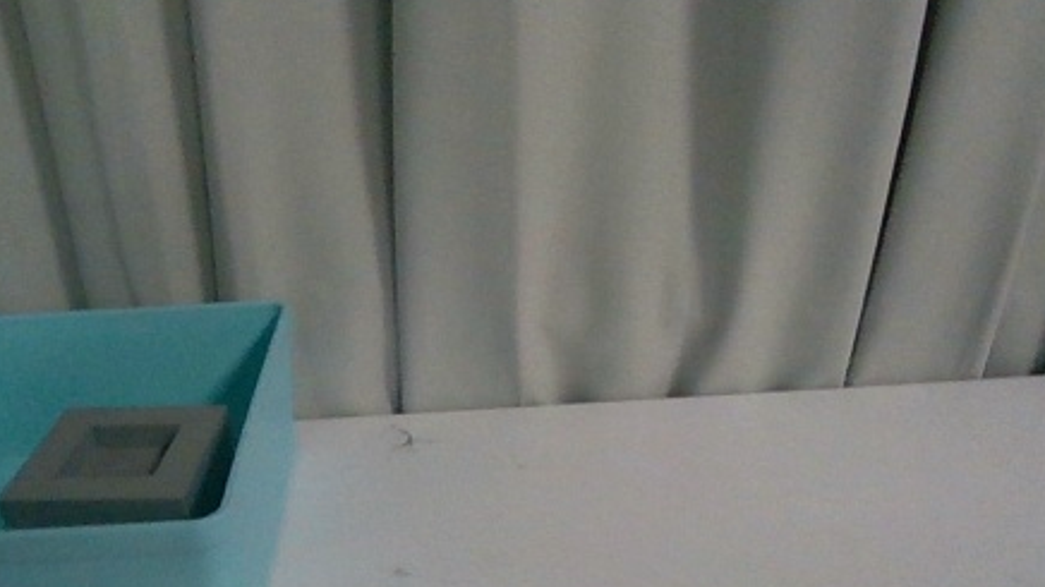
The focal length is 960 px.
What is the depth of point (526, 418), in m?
0.666
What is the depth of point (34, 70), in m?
0.537
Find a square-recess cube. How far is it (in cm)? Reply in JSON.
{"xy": [111, 466], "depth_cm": 48.1}
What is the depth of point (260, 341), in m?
0.604
